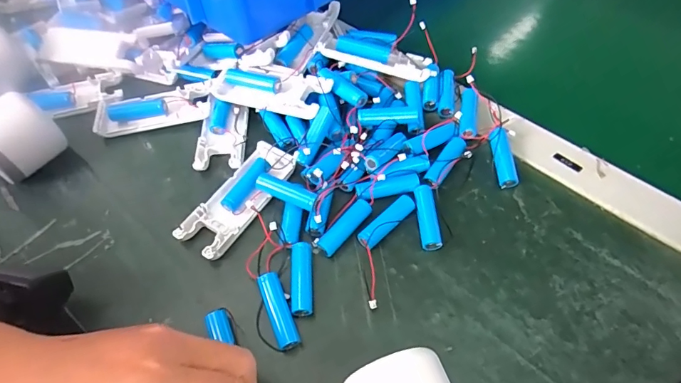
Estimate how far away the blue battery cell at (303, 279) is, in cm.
30.5
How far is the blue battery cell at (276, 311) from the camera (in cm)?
29.0
